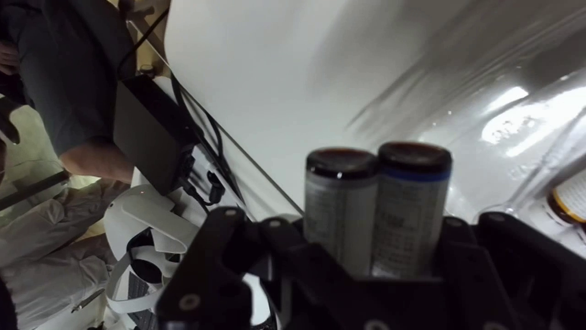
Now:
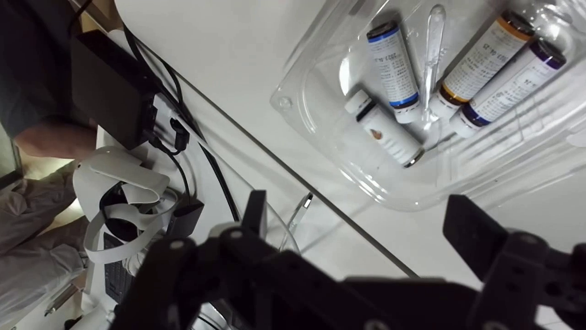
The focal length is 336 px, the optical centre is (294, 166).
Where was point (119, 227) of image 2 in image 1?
[144, 267]
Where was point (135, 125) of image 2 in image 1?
[170, 174]
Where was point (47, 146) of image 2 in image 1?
[88, 166]
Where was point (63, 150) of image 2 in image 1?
[103, 170]
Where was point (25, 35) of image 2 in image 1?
[82, 57]
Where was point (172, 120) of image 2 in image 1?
[209, 173]
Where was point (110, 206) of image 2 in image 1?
[138, 247]
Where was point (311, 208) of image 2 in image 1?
hidden
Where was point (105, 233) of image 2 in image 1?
[130, 273]
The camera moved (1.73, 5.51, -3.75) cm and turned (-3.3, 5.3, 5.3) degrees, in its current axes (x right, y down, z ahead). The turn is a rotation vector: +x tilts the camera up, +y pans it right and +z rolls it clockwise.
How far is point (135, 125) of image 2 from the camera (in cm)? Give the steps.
Match in image 1: (170, 174)
Lens distortion: small
Without the rotation = (170, 174) rotated by (3.3, -5.3, -5.3) degrees = (134, 168)
Shift in y = 168 - 125 = 43 px
Pixels from centre = 168 - 166 = 2 px
Depth = (focal length * move down - pixels from centre * move ahead) / shift = (336 * 5.51 - 2 * (-3.75)) / 43 = (1851.36 - (-7.5)) / 43 = 1858.86 / 43 = 43.2 cm
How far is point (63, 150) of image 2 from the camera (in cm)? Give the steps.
Match in image 1: (103, 170)
Lens distortion: small
Without the rotation = (103, 170) rotated by (3.3, -5.3, -5.3) degrees = (60, 170)
Shift in y = 170 - 150 = 20 px
Pixels from centre = 170 - 166 = 4 px
Depth = (focal length * move down - pixels from centre * move ahead) / shift = (336 * 5.51 - 4 * (-3.75)) / 20 = (1851.36 - (-15)) / 20 = 1866.36 / 20 = 93.3 cm
